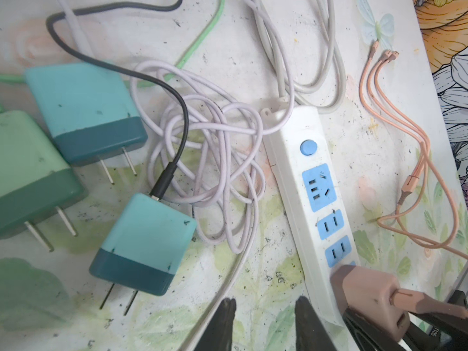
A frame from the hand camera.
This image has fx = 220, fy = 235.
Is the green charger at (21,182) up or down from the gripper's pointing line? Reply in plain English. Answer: In the end effector's frame, pointing straight at the green charger at (21,182) requires the gripper to move up.
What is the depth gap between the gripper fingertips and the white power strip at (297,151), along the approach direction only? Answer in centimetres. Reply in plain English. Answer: The axial distance from the jaws to the white power strip at (297,151) is 11.8 centimetres.
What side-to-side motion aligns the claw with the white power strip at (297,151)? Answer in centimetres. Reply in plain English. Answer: The arm's lateral step to align the jaws with the white power strip at (297,151) is 3.0 centimetres right.
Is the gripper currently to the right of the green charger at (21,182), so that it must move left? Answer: Yes
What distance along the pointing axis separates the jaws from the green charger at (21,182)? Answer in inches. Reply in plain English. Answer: The remaining forward travel before the fingers are even with the green charger at (21,182) is 1.2 inches.
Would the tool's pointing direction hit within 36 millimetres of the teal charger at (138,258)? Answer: No
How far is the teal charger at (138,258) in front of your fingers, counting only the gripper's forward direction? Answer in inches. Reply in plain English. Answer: The approach-axis offset between the TCP and the teal charger at (138,258) is 1.1 inches.
